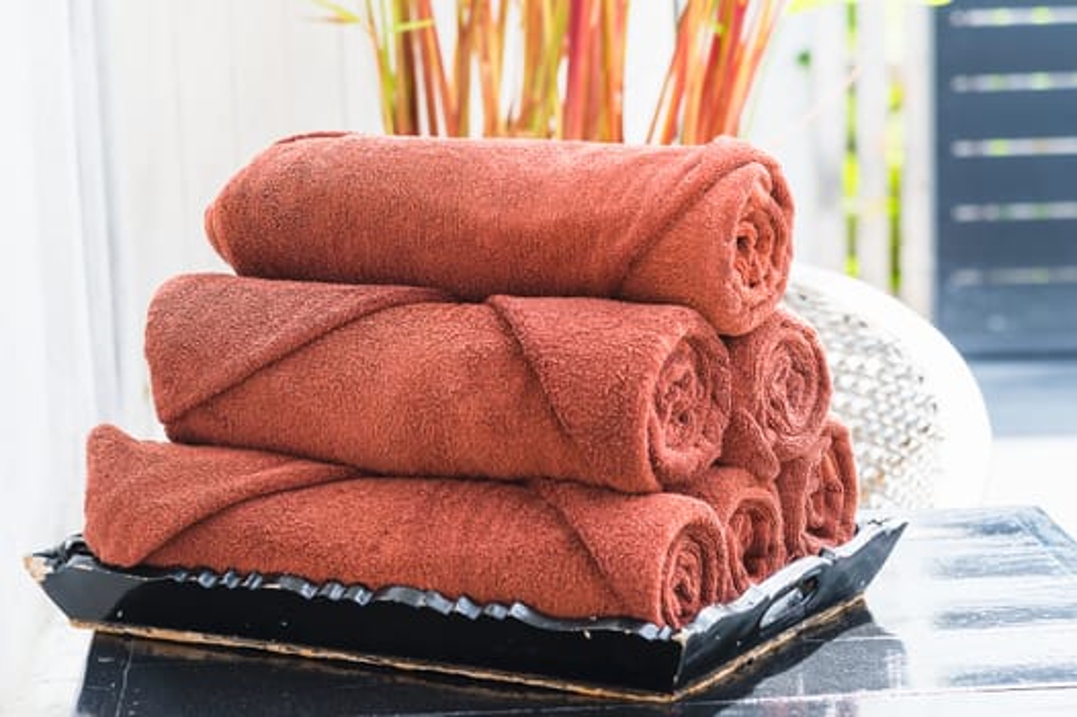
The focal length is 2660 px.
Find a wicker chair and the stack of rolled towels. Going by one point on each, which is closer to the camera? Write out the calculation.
Wicker chair: at (897, 394), depth ≈ 235.7 cm
Stack of rolled towels: at (490, 380), depth ≈ 150.7 cm
Comparison: 150.7 < 235.7
Closer to the camera: stack of rolled towels
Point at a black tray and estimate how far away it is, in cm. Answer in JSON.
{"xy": [463, 619], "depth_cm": 148.7}
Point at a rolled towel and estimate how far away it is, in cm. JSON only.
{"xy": [404, 531], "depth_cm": 152.1}
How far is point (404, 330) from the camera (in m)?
1.553
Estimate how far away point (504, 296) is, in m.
1.534
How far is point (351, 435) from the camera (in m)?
1.560
